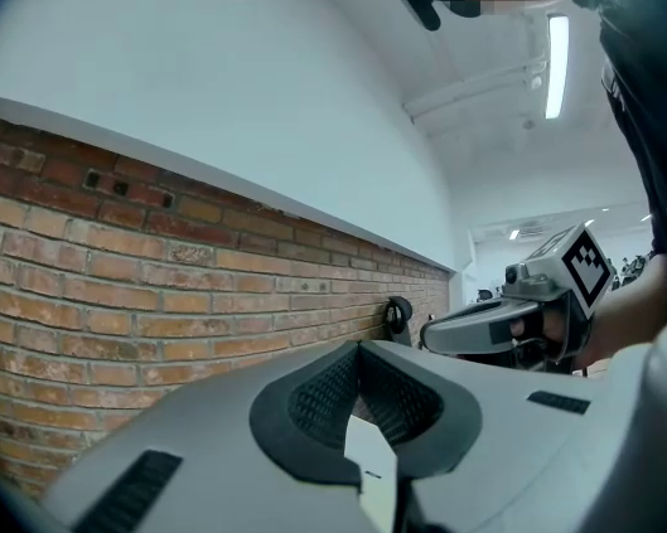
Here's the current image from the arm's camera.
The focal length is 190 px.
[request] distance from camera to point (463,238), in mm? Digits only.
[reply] 2432
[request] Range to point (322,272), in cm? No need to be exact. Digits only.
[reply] 74
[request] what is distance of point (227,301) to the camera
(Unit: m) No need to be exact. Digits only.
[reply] 0.48
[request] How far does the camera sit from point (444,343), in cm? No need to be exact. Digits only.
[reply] 16
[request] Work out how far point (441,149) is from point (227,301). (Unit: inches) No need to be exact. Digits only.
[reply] 119
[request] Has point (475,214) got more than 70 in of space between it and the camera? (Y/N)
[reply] Y.
